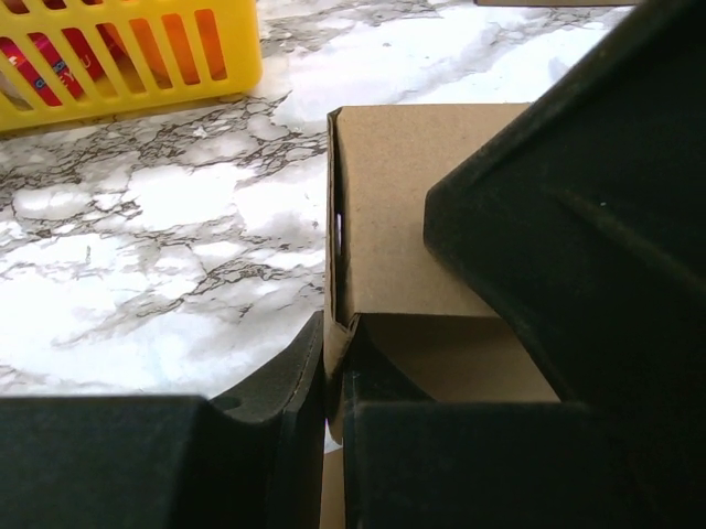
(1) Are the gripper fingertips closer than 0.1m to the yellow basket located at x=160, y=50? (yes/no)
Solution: no
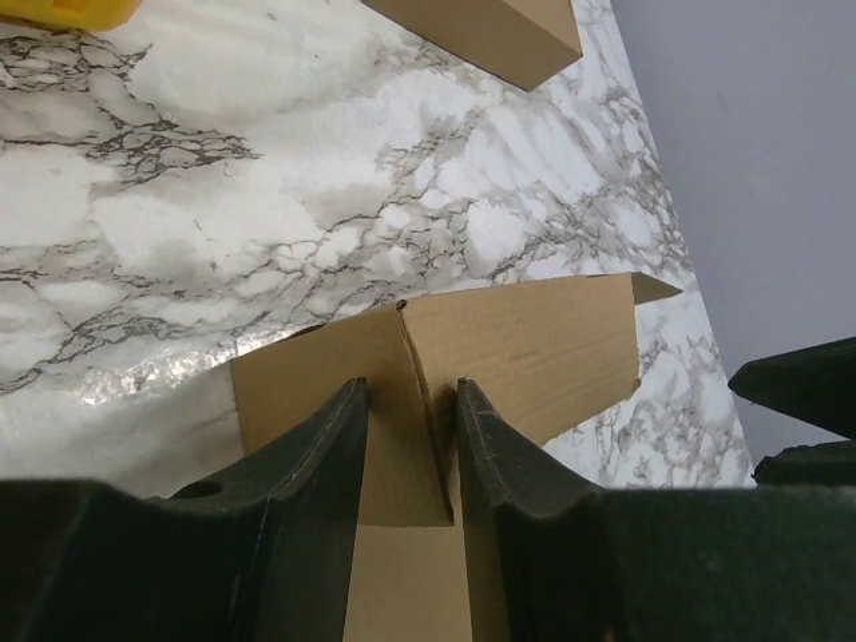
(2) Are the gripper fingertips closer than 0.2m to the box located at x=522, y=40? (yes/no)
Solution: no
